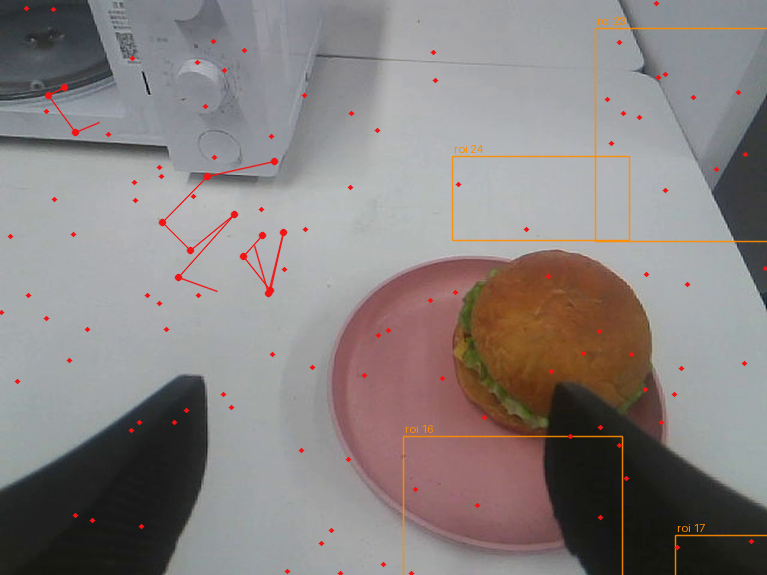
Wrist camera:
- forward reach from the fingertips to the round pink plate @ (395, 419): 21.9 centimeters.
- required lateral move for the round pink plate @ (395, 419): Right.
